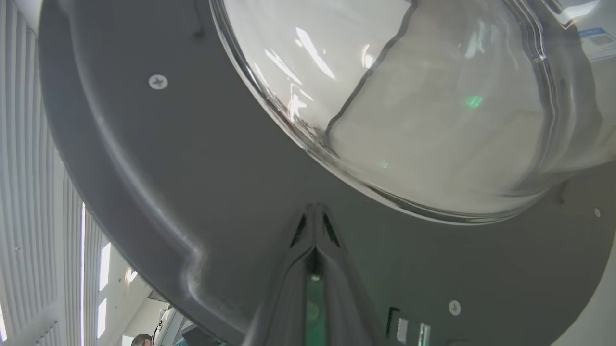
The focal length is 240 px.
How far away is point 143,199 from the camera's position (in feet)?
0.253

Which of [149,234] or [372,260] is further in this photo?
[372,260]

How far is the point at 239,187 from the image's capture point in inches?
3.48

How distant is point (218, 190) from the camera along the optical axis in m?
0.086

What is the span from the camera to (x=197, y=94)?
0.094 meters

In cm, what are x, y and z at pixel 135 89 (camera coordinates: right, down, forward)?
(-6.4, -3.2, 8.8)

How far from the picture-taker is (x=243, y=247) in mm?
82

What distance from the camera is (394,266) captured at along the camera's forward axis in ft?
0.325

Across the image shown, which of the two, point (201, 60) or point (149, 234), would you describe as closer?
point (149, 234)

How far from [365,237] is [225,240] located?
0.057 metres

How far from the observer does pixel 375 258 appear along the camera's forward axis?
0.326ft

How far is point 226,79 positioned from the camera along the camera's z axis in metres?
0.102

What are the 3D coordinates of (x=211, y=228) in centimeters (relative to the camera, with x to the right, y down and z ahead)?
(-3.2, 1.9, 8.2)

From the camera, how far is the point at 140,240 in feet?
0.243

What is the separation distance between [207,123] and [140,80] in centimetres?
3.0

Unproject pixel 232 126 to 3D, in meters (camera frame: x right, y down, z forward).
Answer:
(-0.030, -0.019, 0.097)

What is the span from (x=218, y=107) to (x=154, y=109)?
0.023m

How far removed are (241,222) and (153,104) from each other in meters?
0.056

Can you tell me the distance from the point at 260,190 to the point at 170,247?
0.035 m
